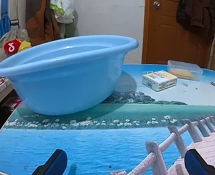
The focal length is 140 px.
Question: Estimate the camera's range to the blue basin seen at (66, 75).
Answer: Approximately 14.7 cm

Question: what is distance of the spot at pixel (144, 115) to the camera
Answer: Approximately 19.6 cm

Question: Hey, which is nearer the camera, the spot at pixel (164, 12) or the spot at pixel (95, 168)?
Answer: The spot at pixel (95, 168)

Question: Figure out whether the spot at pixel (202, 34) or the spot at pixel (205, 45) is nearer the camera.
Answer: The spot at pixel (202, 34)

Question: Depth of the spot at pixel (156, 128) from the viewer?
Answer: Approximately 16.9 cm

Question: Quick one: depth of the spot at pixel (102, 20)?
Answer: Approximately 144.8 cm

Question: Not the pixel distance, the real one: how far is the spot at pixel (205, 45) from the blue basin seen at (66, 75)?
Answer: Approximately 183.2 cm

